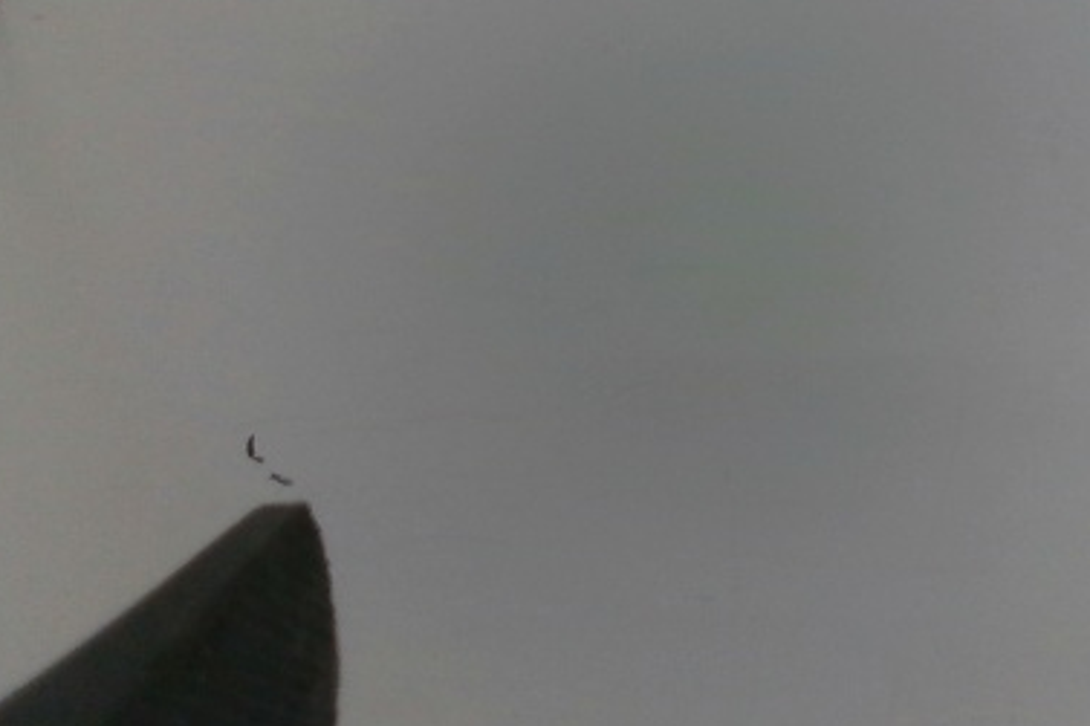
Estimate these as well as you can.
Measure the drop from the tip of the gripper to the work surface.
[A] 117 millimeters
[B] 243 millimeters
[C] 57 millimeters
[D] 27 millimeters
A

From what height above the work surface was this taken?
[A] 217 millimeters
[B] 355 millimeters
A

